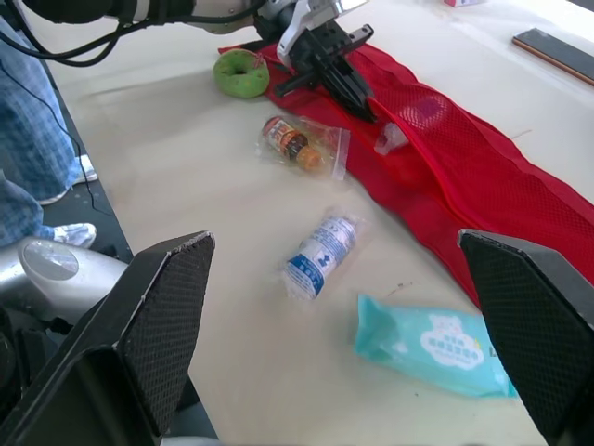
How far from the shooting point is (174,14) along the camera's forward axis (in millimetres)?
342

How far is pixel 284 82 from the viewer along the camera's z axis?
40.6 centimetres

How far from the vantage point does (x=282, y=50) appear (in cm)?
36.7

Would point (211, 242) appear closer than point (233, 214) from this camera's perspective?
Yes

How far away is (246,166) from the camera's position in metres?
0.336

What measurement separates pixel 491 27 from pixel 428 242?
0.481 metres

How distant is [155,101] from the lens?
1.261ft

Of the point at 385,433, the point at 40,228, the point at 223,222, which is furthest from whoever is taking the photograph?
the point at 40,228

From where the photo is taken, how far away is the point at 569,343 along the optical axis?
0.201 ft

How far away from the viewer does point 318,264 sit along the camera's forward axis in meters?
0.267

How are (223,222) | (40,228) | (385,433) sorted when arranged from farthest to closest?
1. (40,228)
2. (223,222)
3. (385,433)

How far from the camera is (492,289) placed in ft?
0.283

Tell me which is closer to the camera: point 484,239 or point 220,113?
point 484,239

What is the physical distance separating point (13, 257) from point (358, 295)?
0.359 m

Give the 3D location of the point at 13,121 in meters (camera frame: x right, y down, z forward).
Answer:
(-0.708, -0.254, 0.883)

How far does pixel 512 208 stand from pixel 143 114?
0.366m

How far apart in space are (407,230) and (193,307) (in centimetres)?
24.9

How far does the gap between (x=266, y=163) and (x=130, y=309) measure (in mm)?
287

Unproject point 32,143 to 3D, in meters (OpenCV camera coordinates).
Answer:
(-0.698, -0.210, 0.932)

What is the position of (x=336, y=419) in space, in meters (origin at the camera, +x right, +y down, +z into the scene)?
(0.022, 0.115, 0.212)

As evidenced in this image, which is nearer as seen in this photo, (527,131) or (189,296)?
(189,296)

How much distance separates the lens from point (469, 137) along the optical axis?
37.3 cm

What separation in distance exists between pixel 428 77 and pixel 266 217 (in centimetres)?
30.3
